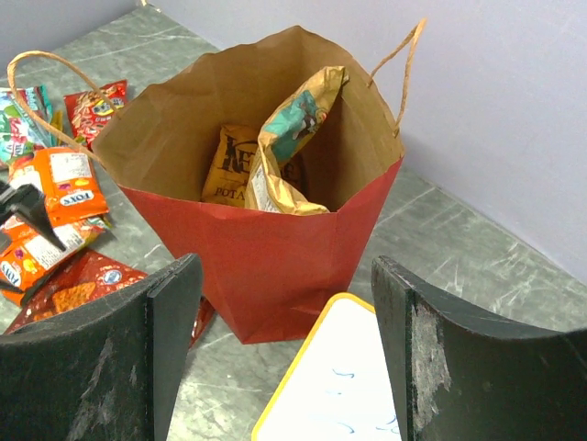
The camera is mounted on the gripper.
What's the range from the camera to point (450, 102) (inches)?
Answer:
21.0 in
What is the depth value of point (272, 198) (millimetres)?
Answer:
313 mm
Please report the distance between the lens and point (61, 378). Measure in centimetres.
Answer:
6.3 cm
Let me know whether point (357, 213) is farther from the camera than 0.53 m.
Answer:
No
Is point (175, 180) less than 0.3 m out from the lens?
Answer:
No
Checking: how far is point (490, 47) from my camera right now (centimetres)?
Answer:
44.5 cm
